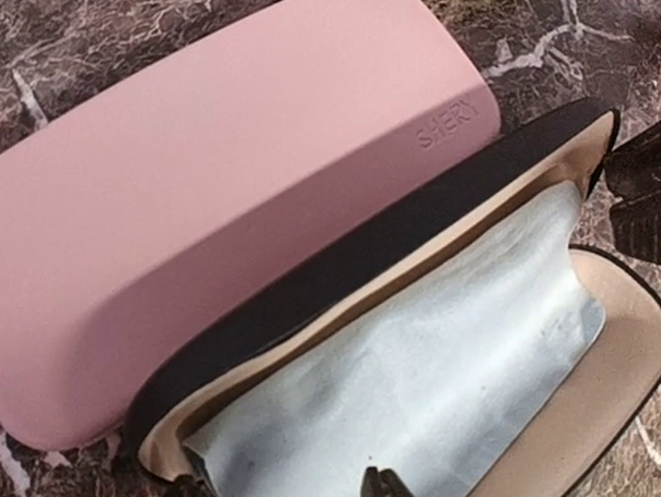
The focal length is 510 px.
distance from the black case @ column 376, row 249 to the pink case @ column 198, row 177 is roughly 4.6 cm
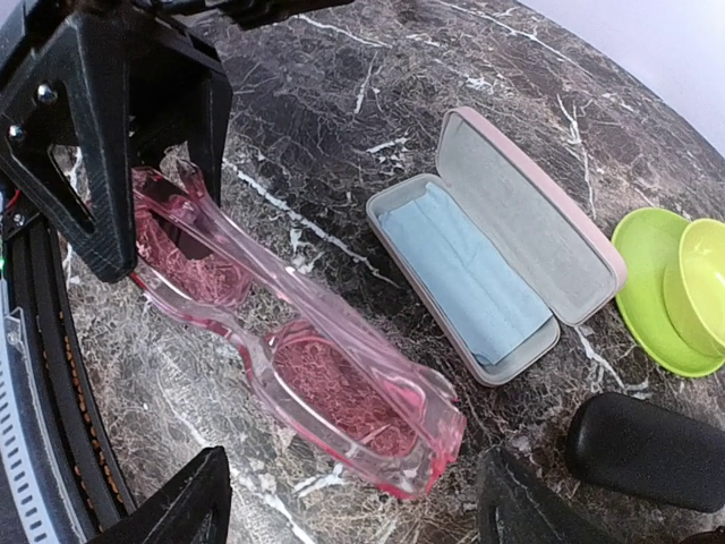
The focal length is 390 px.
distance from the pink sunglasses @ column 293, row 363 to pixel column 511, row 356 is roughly 18.2 cm
